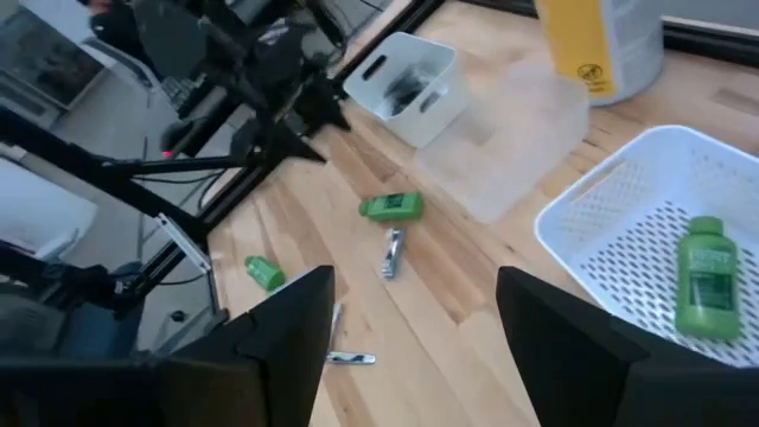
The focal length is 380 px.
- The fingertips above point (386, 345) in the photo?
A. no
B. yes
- B
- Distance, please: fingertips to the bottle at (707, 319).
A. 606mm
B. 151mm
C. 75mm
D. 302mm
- D
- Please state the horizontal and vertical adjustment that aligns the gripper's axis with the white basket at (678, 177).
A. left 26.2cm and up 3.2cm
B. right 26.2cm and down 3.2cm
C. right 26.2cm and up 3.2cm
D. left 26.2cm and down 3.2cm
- B
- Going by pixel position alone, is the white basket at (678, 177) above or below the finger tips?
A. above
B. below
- A
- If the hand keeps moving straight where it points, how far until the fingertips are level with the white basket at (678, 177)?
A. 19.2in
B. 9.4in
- B
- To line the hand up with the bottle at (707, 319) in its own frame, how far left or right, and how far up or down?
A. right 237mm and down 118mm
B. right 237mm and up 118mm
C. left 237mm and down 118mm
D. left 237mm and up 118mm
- A
